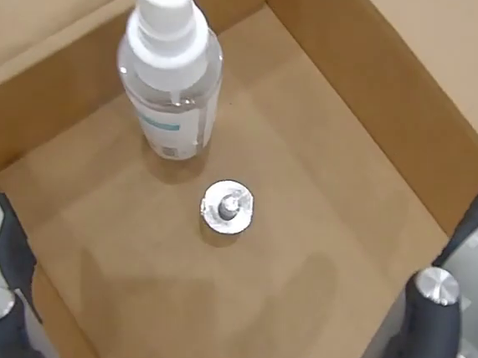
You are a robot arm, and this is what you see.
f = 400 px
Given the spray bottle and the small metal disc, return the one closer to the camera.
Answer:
The spray bottle.
